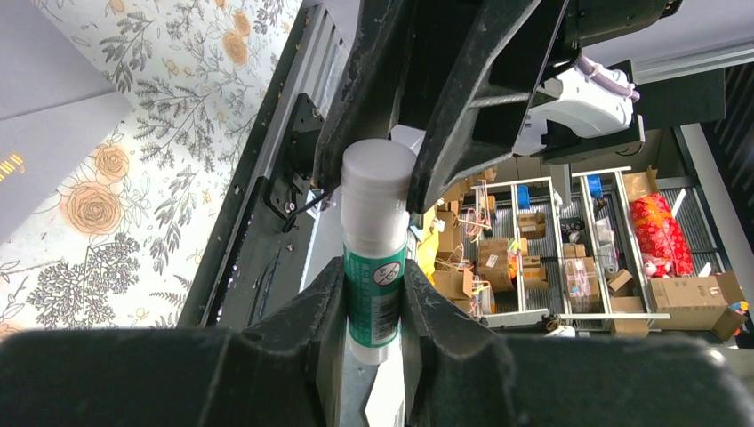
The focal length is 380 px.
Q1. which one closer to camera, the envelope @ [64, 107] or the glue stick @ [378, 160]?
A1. glue stick

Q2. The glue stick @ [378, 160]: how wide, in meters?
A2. 0.018

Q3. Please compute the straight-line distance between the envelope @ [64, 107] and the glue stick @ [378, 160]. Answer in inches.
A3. 11.6

